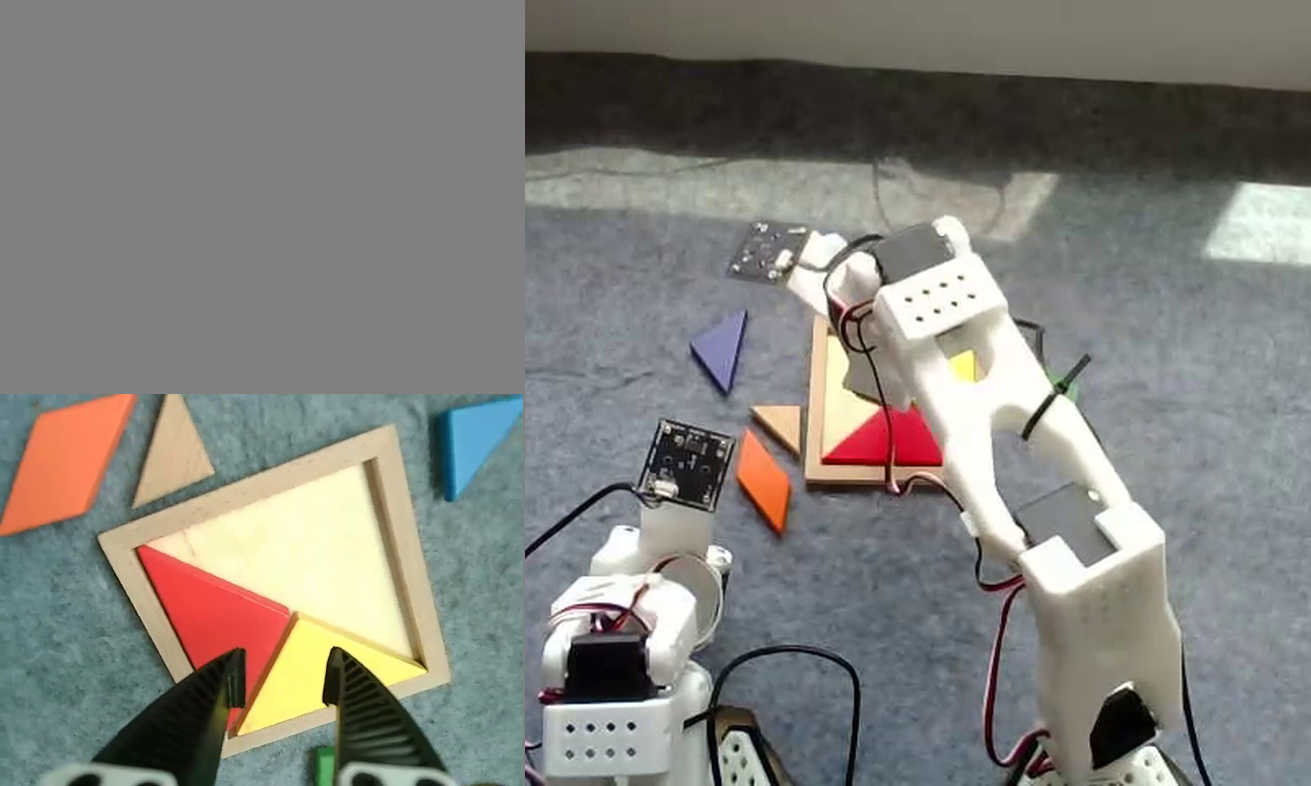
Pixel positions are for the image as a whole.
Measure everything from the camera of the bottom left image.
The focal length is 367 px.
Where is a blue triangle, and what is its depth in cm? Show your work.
Location: (478, 435)
Opposite edges: (440, 413), (490, 452)
Span in the image = √((490 - 440)² + (452 - 413)²) = 63 px
Actual span ≈ 2.5 cm
Distance = focal length · actual span / span in the image = 367 · 2.5 / 63 = 14.6 cm
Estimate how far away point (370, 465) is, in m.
0.144
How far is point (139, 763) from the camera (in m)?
0.077
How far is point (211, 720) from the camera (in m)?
0.094
